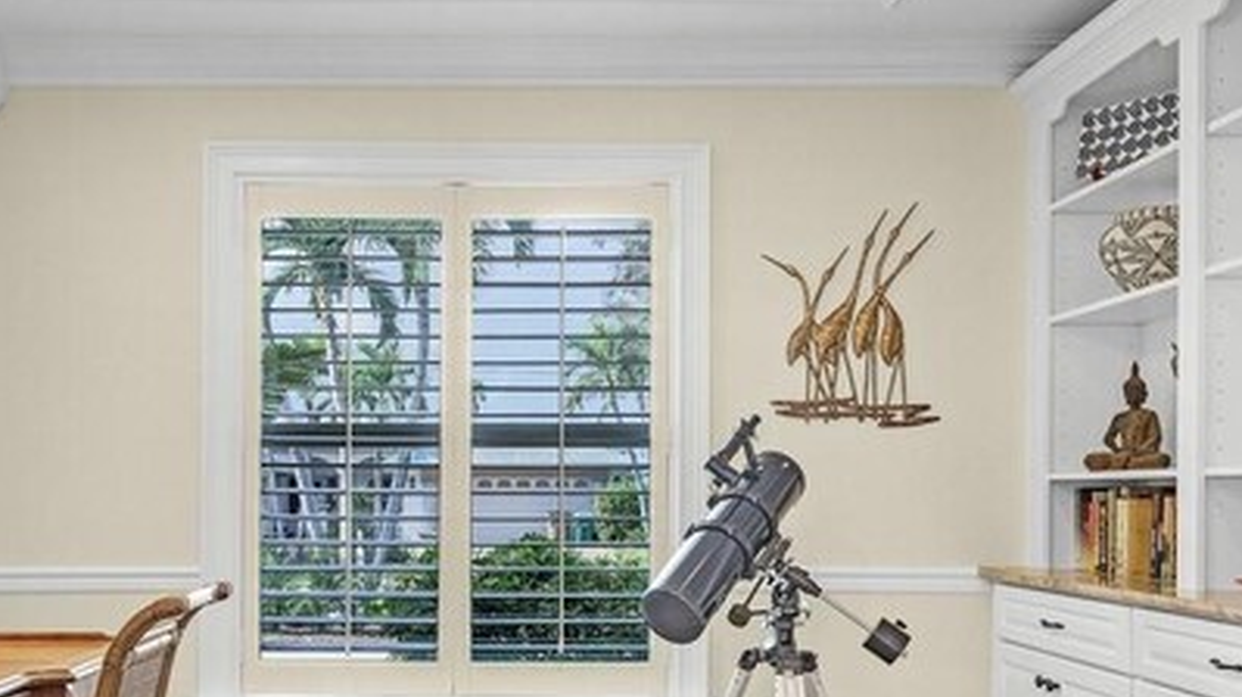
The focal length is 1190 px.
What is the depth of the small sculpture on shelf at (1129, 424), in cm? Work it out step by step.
Opposite edges: (1130, 364), (1130, 470)
True span ≈ 31.3 cm
Span in the image = 470 - 364 = 106 px
Depth = focal length × true span / span in the image = 1190 × 31.3 / 106 = 351.4 cm
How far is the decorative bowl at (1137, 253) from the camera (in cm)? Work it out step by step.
Opposite edges: (1137, 207), (1137, 290)
True span ≈ 23.8 cm
Span in the image = 290 - 207 = 83 px
Depth = focal length × true span / span in the image = 1190 × 23.8 / 83 = 341.2 cm
